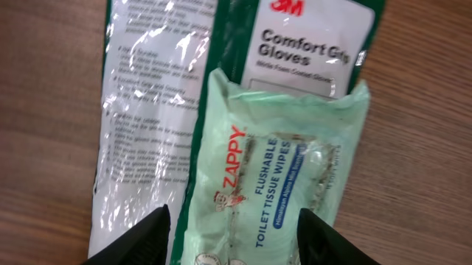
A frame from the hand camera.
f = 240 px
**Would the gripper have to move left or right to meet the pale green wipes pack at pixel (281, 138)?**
My answer: right.

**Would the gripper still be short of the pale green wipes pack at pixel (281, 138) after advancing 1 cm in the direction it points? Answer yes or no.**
yes

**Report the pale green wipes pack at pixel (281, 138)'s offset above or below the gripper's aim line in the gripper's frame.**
Looks like 2.4 cm up.

